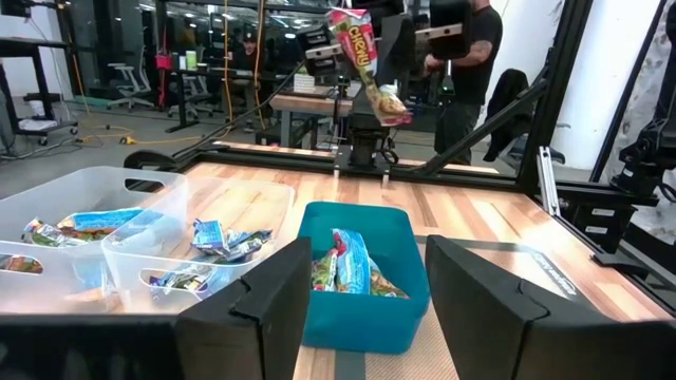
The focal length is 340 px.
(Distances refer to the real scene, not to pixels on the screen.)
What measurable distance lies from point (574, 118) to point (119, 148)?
4245 mm

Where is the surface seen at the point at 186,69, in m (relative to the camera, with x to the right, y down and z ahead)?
(-1.572, -1.269, 3.468)

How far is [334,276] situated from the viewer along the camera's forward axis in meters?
0.354

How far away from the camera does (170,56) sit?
136.59 inches

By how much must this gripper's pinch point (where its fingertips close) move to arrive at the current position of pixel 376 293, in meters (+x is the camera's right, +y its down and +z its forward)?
(0.026, 0.083, 0.236)

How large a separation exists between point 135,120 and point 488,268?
15.590 ft

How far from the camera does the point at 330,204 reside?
43.9 centimetres

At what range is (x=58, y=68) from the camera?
3.660 metres

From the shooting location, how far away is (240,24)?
344.5cm

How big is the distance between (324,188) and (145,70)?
416.8cm

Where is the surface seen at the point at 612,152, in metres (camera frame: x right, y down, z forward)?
(2.261, -0.341, 2.817)

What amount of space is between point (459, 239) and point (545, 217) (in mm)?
226

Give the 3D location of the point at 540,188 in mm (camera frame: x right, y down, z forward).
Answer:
(427, -11, 726)

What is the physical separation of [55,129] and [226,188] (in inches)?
137.70

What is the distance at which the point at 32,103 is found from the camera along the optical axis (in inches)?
130.24

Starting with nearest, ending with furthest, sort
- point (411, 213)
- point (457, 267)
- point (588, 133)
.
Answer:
point (457, 267) → point (411, 213) → point (588, 133)

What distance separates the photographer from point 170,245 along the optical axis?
41.6cm

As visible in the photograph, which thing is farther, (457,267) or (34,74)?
(34,74)

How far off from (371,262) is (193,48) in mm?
3888

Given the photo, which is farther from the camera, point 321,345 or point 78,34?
point 78,34

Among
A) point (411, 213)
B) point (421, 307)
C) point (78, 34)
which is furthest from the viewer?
point (78, 34)

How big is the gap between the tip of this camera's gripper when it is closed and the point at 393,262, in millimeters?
346

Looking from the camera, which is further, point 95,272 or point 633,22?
point 633,22

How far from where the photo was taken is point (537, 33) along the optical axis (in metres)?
3.364

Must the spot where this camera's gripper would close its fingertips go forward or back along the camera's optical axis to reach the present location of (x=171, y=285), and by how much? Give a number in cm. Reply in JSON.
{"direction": "forward", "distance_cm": 18.7}

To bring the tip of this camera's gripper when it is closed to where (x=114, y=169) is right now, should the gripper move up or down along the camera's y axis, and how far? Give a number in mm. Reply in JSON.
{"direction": "up", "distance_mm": 51}

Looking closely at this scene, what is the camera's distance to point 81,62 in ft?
12.759
